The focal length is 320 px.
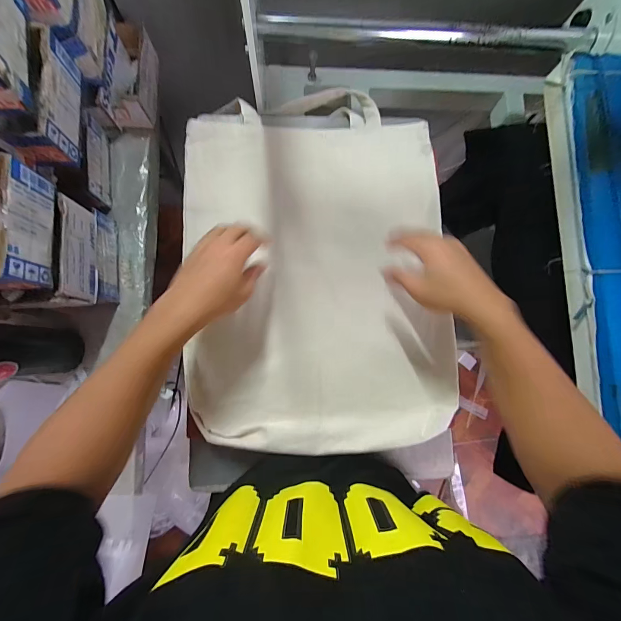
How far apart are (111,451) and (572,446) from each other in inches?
17.08

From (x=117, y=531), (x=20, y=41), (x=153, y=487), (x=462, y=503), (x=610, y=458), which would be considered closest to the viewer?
(x=610, y=458)

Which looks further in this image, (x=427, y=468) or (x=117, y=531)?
(x=117, y=531)

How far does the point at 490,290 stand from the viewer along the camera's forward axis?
0.337 metres

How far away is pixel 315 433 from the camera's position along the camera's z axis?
0.437m

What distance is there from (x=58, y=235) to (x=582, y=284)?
28.12 inches

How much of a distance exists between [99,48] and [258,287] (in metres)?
0.504

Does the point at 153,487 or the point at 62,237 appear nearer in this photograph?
the point at 62,237

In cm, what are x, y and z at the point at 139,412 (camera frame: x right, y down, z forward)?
(-16.8, 10.0, 31.2)

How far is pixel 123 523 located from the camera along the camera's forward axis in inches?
21.46

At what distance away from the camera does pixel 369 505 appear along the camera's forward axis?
0.957 feet

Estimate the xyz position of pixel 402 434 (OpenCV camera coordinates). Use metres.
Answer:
(0.125, 0.168, 0.426)

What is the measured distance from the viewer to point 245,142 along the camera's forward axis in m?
0.498

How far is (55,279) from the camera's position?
0.437 metres

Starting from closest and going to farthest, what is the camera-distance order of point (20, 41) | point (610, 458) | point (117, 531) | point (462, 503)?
1. point (610, 458)
2. point (20, 41)
3. point (117, 531)
4. point (462, 503)

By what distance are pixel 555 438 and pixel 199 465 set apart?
17.23 inches

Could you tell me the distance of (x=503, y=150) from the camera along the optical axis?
1.812ft

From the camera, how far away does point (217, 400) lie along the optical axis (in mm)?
450

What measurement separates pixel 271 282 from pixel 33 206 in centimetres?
31.9

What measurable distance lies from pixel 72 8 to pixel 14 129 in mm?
224

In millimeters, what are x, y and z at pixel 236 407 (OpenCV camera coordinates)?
(-105, 138, 452)

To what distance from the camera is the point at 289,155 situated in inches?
19.70
